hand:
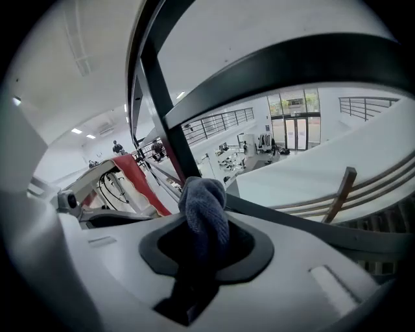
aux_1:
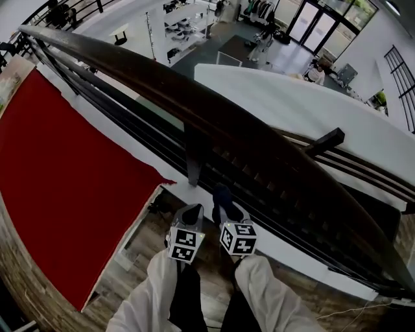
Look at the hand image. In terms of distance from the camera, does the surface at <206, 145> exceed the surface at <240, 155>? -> no
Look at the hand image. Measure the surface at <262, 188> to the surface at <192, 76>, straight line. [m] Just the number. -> 4.13
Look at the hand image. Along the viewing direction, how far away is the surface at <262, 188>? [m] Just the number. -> 1.84
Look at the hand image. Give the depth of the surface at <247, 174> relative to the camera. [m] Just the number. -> 1.98
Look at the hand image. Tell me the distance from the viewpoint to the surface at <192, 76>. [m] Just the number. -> 2.80
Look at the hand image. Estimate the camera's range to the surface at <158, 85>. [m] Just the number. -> 0.14
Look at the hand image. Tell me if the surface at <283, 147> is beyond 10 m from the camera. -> no
